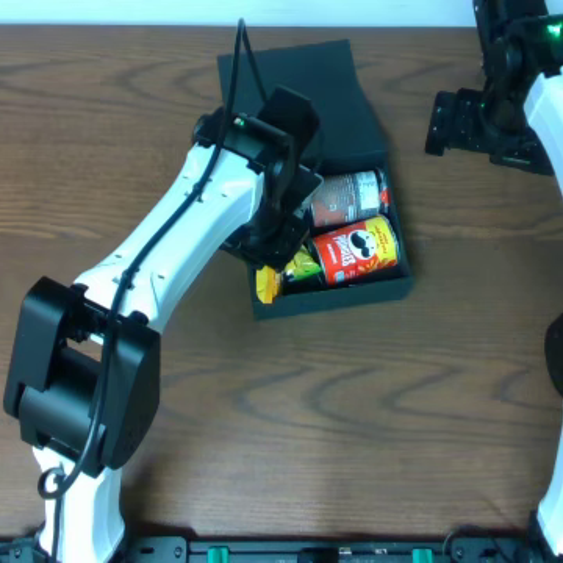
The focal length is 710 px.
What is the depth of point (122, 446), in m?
0.499
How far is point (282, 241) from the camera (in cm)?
75.9
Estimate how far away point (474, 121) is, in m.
0.746
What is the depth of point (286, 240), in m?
0.759
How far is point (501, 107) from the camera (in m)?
0.657
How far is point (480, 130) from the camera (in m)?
0.728
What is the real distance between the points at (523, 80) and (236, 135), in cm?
23.8
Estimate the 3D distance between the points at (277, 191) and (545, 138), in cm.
22.4
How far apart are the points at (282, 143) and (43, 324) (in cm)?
24.4
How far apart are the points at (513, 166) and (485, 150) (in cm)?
4.0
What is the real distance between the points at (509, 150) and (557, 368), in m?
0.268
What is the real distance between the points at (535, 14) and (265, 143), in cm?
27.2
